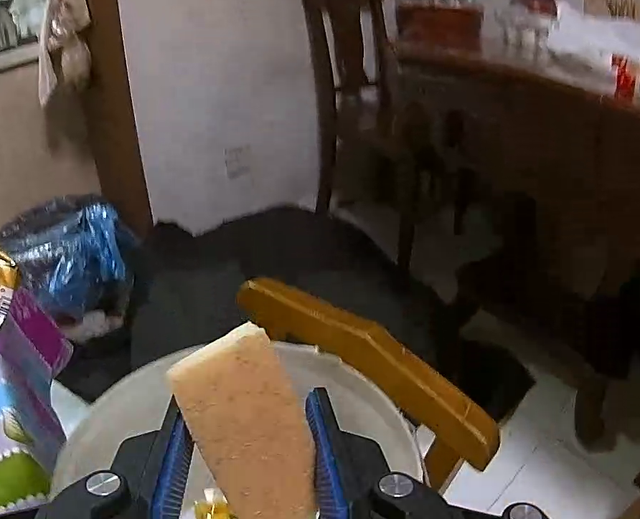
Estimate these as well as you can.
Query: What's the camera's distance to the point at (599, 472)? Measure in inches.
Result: 30.9 in, roughly.
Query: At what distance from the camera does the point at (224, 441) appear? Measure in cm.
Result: About 9.8 cm from the camera.
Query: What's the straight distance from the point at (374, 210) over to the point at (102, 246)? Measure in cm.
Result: roughly 109.6 cm
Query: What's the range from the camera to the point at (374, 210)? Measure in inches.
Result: Roughly 69.5 in from the viewpoint.
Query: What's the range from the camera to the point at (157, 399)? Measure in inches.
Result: 13.2 in from the camera.
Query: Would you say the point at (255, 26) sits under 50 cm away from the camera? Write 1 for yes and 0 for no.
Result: 0
